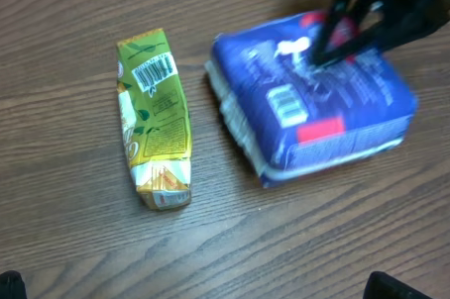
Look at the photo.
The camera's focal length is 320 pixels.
Pulling the green packet at pixel (153, 104) to centre it in the picture: is the trailing edge its left or right side?
left

Is it false that the green packet at pixel (153, 104) is bigger than the barcode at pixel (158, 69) in real life?
no

With the barcode in the right hand and the green packet at pixel (153, 104) in the left, each pinched across its width, which hand has the larger gap between its fingers, right arm or left arm?
left arm

